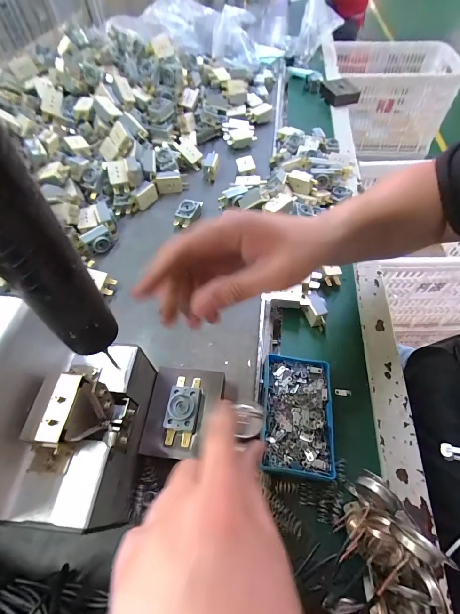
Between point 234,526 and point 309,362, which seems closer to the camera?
point 234,526

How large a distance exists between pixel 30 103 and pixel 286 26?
2.927ft

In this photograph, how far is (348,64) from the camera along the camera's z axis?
1.471 m

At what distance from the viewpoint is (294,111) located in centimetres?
70.1

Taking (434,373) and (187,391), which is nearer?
(187,391)

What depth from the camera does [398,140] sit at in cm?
135.1

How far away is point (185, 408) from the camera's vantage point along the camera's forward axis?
263 millimetres

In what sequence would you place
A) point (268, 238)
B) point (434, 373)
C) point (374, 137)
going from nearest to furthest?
point (268, 238) → point (434, 373) → point (374, 137)

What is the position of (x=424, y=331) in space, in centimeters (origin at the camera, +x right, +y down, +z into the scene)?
(56.8, 7.2, 86.2)

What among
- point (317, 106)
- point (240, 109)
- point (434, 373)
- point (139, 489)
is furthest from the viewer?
point (317, 106)

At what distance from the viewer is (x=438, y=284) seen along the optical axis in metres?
0.690

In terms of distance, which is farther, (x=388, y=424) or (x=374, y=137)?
(x=374, y=137)

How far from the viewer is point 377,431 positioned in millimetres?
309

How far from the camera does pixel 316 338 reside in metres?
0.390

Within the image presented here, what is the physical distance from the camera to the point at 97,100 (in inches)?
18.27

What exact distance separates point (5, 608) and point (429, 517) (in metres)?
0.336

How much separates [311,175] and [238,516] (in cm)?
47.0

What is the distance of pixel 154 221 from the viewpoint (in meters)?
0.454

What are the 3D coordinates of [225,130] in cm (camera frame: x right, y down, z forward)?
(-0.9, -32.6, 54.7)

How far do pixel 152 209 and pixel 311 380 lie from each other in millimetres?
347

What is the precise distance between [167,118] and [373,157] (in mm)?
1235

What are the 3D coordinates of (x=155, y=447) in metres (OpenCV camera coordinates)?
(-0.064, 0.121, 0.255)

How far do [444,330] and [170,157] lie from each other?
2.829 ft
